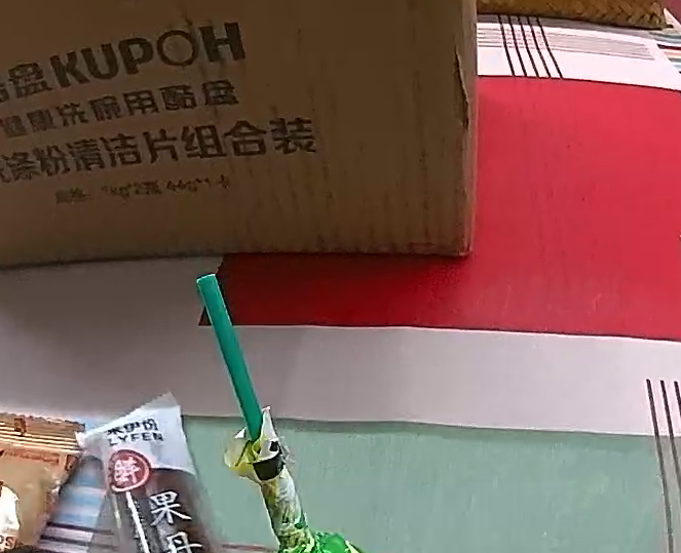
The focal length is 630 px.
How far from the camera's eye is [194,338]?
0.696 feet

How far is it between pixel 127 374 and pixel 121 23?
11.5cm

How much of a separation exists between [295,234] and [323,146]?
4.0 cm

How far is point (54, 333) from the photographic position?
225 millimetres

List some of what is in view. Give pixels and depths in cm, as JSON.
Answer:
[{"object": "worktop", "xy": [569, 505], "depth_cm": 15.0}, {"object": "cardboard box", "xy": [189, 105], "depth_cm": 19.1}]

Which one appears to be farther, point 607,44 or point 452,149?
point 607,44

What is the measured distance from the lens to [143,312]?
0.740 ft

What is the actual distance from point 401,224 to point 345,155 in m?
0.032

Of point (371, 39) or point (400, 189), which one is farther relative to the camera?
point (400, 189)

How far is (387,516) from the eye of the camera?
15.5cm

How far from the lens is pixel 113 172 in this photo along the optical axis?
214mm

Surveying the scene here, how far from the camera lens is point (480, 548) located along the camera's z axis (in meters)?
0.145

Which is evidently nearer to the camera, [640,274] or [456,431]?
[456,431]

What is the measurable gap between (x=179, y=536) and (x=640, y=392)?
0.455 feet

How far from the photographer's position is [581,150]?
0.271 metres

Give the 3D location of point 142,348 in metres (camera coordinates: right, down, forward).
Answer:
(-0.069, 0.023, 0.212)

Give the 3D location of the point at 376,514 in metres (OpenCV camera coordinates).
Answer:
(0.010, 0.061, 0.156)

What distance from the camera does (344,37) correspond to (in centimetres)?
16.8
